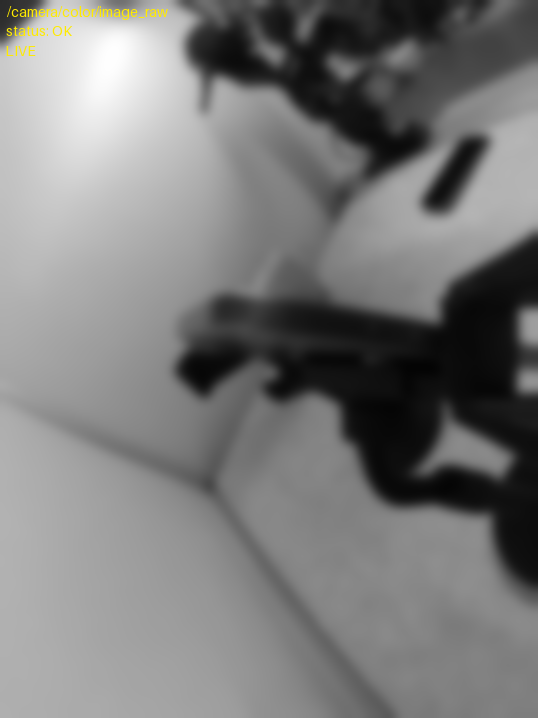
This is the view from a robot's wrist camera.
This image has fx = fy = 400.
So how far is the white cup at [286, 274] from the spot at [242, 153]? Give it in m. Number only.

0.365

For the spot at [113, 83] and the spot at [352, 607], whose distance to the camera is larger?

spot at [113, 83]

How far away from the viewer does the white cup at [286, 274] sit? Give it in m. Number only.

0.664

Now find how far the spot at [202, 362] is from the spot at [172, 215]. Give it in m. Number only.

0.575

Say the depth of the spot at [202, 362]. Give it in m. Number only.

0.300

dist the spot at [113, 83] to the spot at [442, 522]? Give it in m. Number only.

0.977

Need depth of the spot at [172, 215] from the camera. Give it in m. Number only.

0.768

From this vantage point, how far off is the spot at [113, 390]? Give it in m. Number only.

0.752

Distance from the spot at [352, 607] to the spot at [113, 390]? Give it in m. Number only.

0.605

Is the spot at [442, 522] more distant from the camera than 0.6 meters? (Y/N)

N

